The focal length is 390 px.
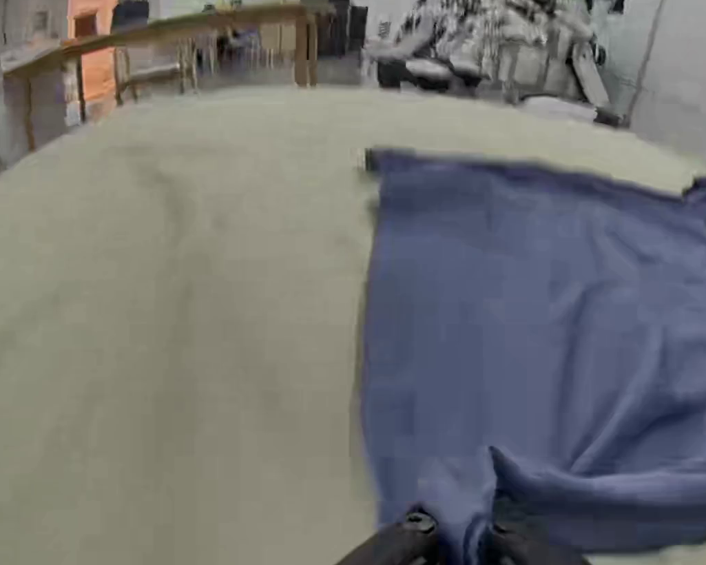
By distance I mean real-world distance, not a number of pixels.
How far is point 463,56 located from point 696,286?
16.500ft

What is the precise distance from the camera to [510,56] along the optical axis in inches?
136.45

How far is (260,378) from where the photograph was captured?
0.172 m

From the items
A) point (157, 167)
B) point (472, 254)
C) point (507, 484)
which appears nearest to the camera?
point (507, 484)

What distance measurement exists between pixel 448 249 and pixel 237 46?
6.910 metres

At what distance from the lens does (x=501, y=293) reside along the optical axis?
0.214 m

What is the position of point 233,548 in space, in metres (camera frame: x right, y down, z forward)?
(-0.046, 0.085, 0.110)

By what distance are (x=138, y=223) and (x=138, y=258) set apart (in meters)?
0.062

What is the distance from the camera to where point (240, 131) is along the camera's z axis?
0.544 metres

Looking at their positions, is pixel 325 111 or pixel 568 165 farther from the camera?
pixel 325 111

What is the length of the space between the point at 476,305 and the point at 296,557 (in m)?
0.152

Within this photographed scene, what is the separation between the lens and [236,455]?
14.0 centimetres

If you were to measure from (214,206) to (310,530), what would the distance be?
272mm

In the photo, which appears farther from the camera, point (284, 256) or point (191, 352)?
point (284, 256)

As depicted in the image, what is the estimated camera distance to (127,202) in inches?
13.70

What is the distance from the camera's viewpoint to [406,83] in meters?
3.364

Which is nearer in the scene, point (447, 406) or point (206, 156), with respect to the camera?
point (447, 406)

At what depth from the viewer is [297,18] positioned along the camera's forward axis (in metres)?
1.469

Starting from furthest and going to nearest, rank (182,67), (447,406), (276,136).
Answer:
(182,67) → (276,136) → (447,406)

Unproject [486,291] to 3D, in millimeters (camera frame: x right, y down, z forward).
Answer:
(76, 4, 216)

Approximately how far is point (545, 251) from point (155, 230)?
0.975 feet

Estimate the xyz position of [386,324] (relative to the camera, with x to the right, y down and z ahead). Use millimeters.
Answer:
(16, 21, 194)

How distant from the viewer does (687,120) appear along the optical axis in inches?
80.00
